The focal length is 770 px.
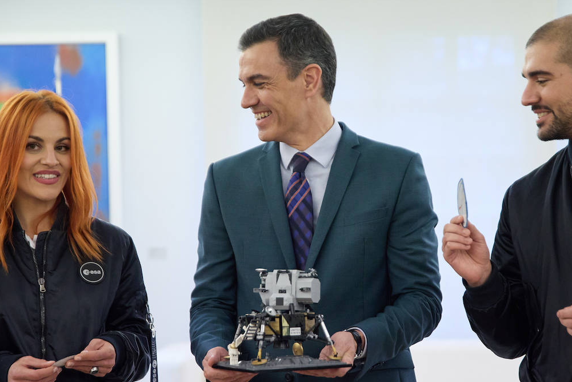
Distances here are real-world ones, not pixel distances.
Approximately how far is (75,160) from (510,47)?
159 inches

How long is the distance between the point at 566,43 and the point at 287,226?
972mm

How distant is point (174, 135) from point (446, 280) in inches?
93.3

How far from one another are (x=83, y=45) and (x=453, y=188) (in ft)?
9.92

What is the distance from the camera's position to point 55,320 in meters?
2.32

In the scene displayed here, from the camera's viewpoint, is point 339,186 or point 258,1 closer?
point 339,186

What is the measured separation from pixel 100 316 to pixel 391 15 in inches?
158

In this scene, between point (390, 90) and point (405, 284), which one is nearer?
point (405, 284)

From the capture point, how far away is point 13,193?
2.39 metres

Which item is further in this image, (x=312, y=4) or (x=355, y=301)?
(x=312, y=4)

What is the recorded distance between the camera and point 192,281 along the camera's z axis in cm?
594

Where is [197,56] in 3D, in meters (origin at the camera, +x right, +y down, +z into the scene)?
(-0.69, -1.04, 6.03)

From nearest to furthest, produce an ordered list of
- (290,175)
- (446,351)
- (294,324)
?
(294,324) < (290,175) < (446,351)

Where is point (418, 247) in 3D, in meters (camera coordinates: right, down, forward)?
(0.39, 0.17, 2.25)

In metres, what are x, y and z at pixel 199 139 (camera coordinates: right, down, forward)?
(-0.68, -0.40, 6.02)

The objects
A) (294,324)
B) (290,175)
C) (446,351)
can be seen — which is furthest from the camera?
(446,351)

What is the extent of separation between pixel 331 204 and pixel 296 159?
0.21 meters

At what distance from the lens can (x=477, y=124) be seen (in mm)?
5665

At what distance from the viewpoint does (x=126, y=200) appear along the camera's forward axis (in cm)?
607

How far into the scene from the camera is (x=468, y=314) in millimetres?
2265

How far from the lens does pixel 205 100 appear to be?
585 centimetres

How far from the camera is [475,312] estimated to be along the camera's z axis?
222cm

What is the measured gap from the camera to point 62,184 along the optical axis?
2.47 m
